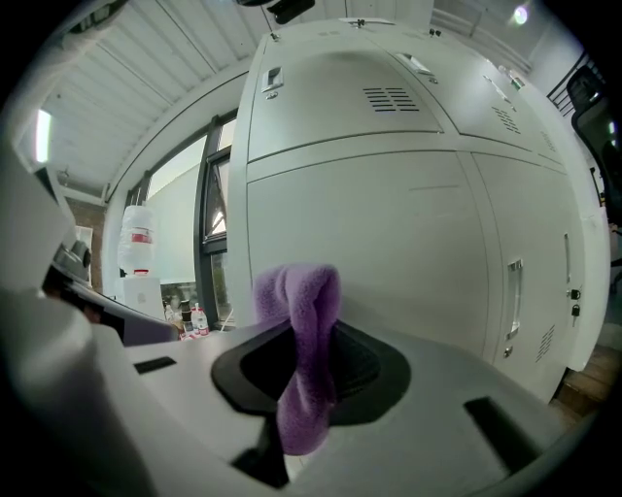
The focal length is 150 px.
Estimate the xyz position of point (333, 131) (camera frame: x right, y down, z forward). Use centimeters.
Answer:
(2.5, -13.6, 14.9)

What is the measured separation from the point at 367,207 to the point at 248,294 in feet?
0.505

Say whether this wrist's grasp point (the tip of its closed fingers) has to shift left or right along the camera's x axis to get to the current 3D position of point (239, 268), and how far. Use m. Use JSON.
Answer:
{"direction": "left", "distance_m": 0.075}

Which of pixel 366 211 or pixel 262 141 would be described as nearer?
pixel 366 211

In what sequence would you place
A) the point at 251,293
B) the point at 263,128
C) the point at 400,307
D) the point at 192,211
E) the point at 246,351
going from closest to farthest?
1. the point at 246,351
2. the point at 400,307
3. the point at 251,293
4. the point at 263,128
5. the point at 192,211

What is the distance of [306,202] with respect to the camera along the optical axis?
0.146 meters

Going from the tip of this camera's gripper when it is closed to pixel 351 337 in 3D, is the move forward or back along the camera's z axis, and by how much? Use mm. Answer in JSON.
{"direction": "back", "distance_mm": 34}

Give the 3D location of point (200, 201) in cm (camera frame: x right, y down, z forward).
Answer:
(-94.8, -37.0, 103.9)

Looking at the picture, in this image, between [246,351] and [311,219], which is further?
[311,219]

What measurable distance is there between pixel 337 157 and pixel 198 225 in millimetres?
1281

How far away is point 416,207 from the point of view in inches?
4.93

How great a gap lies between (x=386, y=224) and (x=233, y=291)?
17.7 cm

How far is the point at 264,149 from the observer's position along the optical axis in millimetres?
164

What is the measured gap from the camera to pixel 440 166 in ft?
0.401

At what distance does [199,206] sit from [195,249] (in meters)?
0.368

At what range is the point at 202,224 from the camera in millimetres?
1038

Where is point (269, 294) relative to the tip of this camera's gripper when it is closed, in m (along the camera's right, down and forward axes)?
(-0.028, -0.013, 0.007)

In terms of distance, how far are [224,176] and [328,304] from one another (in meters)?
1.516

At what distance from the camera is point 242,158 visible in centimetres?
16.9

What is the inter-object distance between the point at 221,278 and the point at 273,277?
1210 mm

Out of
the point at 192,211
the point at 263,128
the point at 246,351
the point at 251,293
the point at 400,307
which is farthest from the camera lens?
the point at 192,211

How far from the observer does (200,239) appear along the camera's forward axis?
100.4 centimetres

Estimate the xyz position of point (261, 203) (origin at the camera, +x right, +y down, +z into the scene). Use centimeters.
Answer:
(-5.7, -4.7, 15.6)

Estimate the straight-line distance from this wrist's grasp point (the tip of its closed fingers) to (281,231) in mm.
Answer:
83

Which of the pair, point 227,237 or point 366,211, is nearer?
point 366,211

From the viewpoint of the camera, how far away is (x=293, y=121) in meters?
0.161

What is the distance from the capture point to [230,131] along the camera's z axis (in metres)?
1.216
